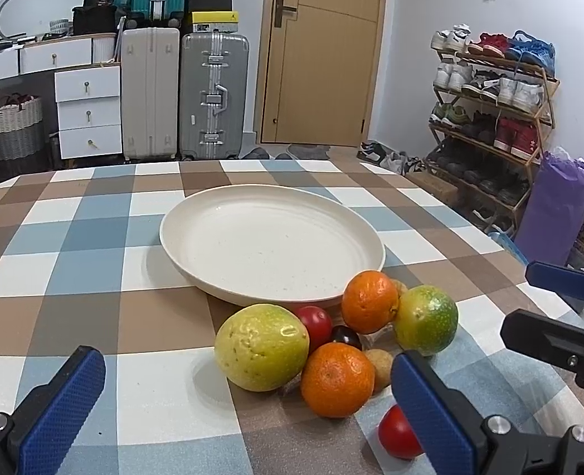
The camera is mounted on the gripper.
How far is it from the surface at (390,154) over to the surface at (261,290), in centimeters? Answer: 251.8 cm
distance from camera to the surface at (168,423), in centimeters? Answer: 17.6 cm
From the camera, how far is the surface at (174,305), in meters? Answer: 0.270 m
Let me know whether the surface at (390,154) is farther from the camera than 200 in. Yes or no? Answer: no
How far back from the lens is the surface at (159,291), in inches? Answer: 11.0 in
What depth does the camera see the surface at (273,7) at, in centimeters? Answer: 250.5 cm
